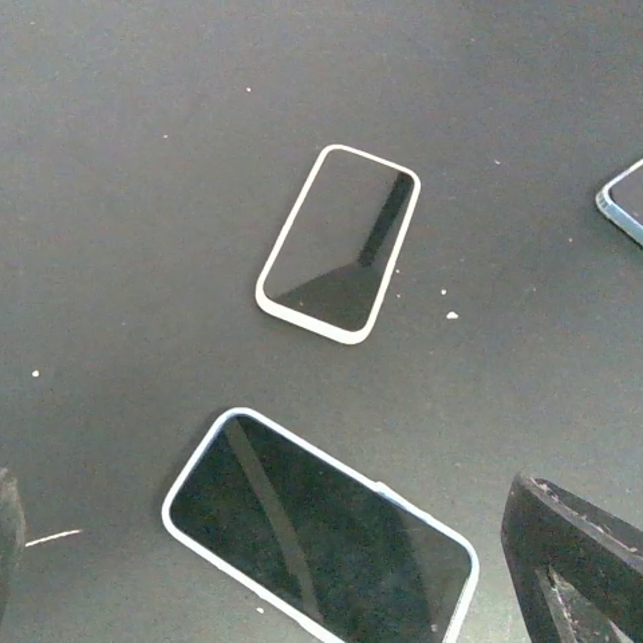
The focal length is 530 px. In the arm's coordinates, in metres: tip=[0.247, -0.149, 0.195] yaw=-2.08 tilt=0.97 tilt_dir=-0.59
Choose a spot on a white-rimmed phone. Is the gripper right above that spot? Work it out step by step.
White-rimmed phone: pixel (314, 535)
Where the gripper would land: (223, 581)
Error right in the picture ≈ 0.044 m
Error up in the picture ≈ 0.021 m
Picture right, in the arm's axes = (cos(yaw), sin(yaw)) = (cos(-2.08), sin(-2.08)) = (-0.487, -0.873)
Picture up, in the arm's axes = (-sin(yaw), cos(yaw)) = (0.873, -0.487)
Move = error right · picture right + error up · picture up = 0.044 · (-0.487, -0.873) + 0.021 · (0.873, -0.487) = (-0.003, -0.049) m
New position = tip + move = (0.247, -0.149) + (-0.003, -0.049) = (0.244, -0.198) m
Distance to move = √((-0.003)² + (-0.049)²) = 0.049 m
Lined up (within 0.02 m)? 0.049 ≥ 0.02, so no
